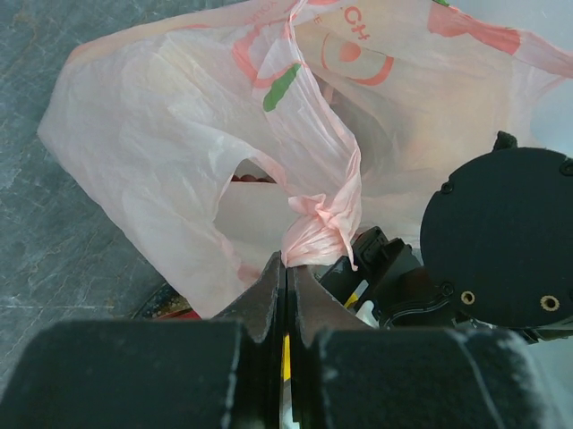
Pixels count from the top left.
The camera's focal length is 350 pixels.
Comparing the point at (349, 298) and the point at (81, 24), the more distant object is the point at (81, 24).
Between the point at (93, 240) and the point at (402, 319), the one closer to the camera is the point at (402, 319).
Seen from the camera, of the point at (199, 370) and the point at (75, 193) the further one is the point at (75, 193).
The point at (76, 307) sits 12.7 inches from the camera.
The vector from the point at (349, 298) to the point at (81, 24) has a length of 15.0 inches.
